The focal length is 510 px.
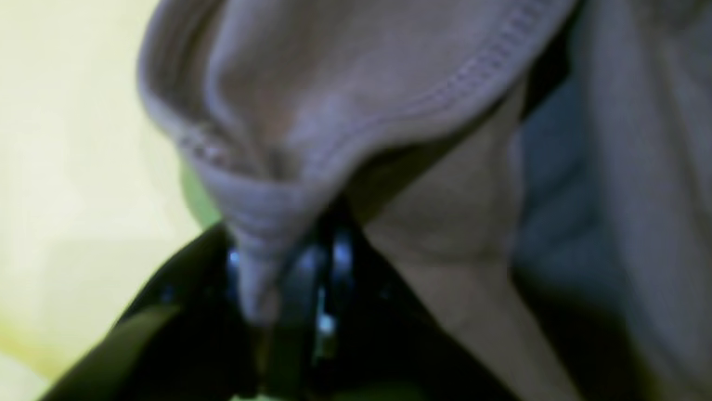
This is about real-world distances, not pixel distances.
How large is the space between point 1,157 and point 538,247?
0.426 feet

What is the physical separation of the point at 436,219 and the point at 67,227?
0.283 ft

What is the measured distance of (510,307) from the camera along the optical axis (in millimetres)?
122

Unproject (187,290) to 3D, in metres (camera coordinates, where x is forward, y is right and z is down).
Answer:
(0.080, -0.028, 0.015)

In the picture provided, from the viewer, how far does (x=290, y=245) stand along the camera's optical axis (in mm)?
92

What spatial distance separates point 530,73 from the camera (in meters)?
0.131

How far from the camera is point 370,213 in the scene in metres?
0.116

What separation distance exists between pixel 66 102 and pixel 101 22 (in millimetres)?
24

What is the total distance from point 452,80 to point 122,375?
0.095 m

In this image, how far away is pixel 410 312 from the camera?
0.263 feet

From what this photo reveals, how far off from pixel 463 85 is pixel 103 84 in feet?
0.287

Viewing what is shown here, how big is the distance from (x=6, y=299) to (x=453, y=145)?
10.8 centimetres

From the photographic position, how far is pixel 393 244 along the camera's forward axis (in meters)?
0.118

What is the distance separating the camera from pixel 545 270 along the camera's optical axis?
0.124 meters

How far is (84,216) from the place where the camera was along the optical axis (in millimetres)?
111

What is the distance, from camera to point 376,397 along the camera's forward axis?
0.252 feet

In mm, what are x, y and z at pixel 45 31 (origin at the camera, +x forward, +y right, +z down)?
(123, -80, -44)

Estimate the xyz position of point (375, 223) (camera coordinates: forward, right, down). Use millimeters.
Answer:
(116, 4, 5)
